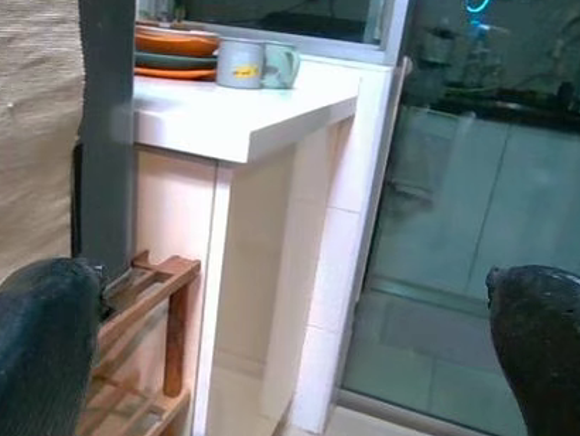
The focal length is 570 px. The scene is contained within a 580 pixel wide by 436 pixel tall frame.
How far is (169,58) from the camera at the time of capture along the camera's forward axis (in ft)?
2.952

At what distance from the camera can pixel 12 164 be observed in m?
0.351

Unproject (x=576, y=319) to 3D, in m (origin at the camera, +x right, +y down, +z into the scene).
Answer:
(0.038, 0.014, 0.078)

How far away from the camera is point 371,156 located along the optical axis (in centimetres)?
103.8

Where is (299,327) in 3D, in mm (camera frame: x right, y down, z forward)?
(16, 207, 1083)

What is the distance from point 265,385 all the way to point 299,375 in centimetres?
23.8

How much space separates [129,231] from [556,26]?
34.28 inches

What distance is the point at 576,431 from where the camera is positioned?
78 millimetres

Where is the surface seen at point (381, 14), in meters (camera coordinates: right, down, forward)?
(0.160, -0.359, 1.029)

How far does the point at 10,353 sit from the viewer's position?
0.064 meters

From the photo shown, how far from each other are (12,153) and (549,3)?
3.248ft

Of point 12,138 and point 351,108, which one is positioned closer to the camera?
point 12,138

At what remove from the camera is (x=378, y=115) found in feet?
3.353

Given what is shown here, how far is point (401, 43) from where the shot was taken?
1.013 meters

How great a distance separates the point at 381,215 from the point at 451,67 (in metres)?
0.322

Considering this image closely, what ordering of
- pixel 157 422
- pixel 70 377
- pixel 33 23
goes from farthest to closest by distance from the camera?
pixel 157 422 > pixel 33 23 > pixel 70 377

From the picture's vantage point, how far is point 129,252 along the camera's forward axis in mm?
562

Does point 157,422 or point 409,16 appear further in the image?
point 409,16

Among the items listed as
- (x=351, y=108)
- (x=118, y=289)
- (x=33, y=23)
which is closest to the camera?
(x=33, y=23)

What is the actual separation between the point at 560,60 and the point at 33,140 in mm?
979

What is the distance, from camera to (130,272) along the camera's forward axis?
22.77 inches

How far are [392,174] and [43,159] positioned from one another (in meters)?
0.886

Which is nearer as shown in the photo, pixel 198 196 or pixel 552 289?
pixel 552 289
